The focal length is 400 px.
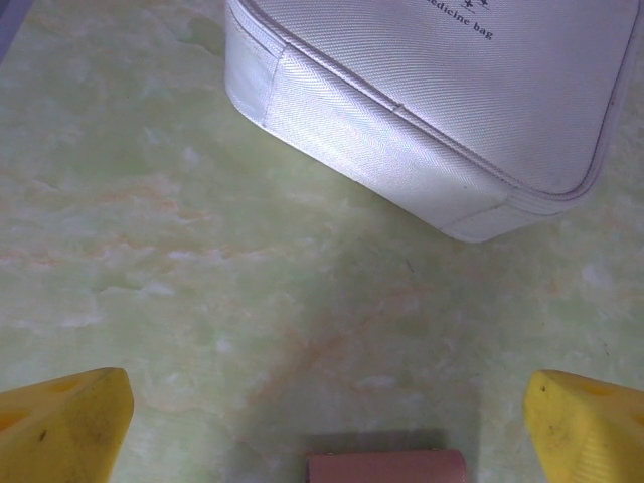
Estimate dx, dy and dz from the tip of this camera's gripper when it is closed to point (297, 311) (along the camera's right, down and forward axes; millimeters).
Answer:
(-18, 19, 179)

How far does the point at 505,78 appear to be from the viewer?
0.797 feet

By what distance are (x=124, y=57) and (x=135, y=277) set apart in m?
0.16

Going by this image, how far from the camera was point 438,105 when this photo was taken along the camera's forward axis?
227 mm

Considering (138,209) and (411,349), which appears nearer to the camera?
(138,209)

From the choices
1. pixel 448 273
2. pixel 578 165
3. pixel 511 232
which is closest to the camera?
pixel 578 165

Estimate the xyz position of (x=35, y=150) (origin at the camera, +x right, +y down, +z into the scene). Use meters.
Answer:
(-0.185, -0.059, 0.253)

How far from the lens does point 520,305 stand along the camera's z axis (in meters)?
0.32

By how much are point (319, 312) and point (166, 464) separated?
0.432 ft

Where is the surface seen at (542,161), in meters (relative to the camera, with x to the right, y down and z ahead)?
(0.133, -0.048, 0.237)

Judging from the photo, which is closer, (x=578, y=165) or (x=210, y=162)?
(x=578, y=165)

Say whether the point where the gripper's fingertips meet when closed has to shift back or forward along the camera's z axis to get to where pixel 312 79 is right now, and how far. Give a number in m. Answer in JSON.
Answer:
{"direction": "forward", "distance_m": 0.126}

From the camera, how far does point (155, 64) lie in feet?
0.93

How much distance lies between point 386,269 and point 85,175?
0.713ft

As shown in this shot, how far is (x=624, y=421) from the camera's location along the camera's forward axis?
67mm

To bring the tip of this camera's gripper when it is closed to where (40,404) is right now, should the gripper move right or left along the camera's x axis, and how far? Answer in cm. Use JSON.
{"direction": "left", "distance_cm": 5.3}

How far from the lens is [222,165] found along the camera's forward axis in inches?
11.08

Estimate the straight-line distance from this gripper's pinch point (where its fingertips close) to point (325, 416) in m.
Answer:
0.19

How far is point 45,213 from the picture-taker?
247 mm

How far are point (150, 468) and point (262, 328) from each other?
10.4 cm

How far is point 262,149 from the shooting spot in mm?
291

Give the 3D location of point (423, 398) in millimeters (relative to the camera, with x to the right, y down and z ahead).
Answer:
(73, 114, 284)

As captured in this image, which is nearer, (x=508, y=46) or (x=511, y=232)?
(x=508, y=46)

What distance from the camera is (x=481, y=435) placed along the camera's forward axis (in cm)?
28.9

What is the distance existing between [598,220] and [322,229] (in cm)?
26.1

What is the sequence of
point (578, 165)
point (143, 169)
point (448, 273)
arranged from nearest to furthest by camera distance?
1. point (578, 165)
2. point (143, 169)
3. point (448, 273)

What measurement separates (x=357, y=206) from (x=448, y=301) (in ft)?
0.33
